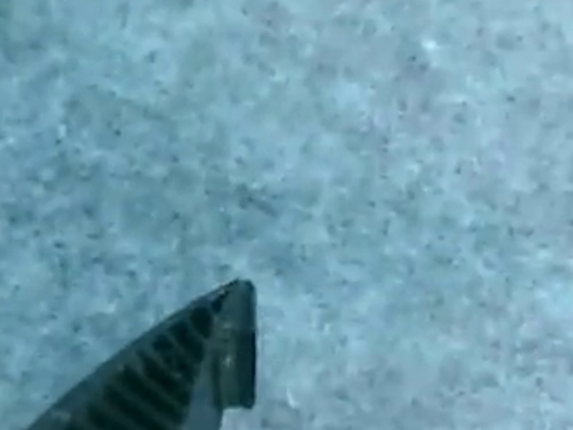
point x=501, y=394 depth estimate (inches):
5.3
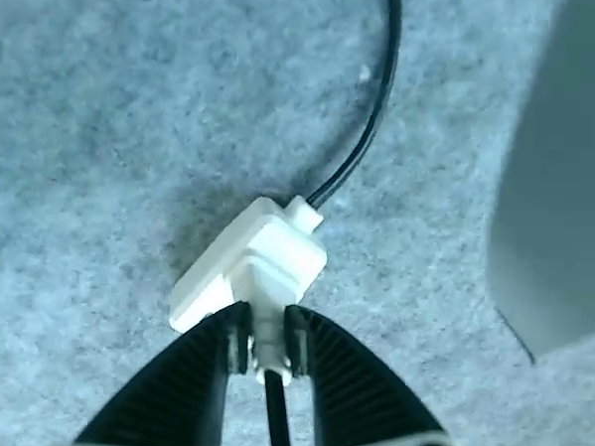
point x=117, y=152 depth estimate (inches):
5.8
